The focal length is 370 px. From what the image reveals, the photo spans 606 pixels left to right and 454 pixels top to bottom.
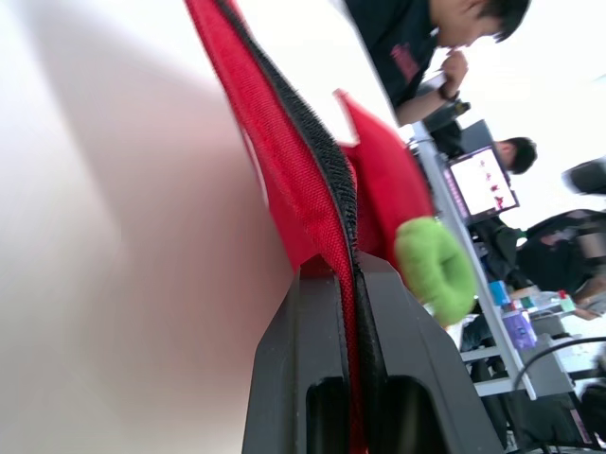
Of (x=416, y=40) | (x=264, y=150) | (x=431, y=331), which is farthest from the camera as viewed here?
(x=416, y=40)

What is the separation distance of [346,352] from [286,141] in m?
0.05

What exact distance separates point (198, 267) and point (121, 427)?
6.3 centimetres

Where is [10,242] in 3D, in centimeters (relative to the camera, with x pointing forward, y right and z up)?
(9.8, -7.9, -0.3)

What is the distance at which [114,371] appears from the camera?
0.11m

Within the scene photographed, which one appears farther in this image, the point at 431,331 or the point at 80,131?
the point at 80,131

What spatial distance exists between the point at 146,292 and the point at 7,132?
0.06m

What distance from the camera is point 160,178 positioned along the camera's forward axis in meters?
0.15

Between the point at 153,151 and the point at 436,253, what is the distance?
0.14 metres

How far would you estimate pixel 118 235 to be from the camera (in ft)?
0.42

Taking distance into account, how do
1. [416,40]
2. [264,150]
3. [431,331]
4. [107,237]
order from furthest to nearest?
[416,40] > [107,237] > [264,150] > [431,331]

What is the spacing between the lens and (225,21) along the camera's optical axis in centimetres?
9.2

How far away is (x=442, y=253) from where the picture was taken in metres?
0.19

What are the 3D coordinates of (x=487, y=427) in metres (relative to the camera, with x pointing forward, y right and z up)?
(0.053, 0.026, -0.029)

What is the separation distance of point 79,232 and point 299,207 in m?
0.08

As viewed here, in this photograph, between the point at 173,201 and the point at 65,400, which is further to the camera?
the point at 173,201

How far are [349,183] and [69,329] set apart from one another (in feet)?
0.29

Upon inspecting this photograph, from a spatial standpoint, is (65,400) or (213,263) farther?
(213,263)

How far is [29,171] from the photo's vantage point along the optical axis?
10.9cm

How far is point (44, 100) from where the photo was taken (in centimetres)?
12.1

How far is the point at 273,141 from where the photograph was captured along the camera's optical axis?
8.6 cm

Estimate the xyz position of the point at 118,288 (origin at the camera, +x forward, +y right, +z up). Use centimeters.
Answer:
(12.1, -6.1, -1.9)

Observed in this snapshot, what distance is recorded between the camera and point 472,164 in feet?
4.74
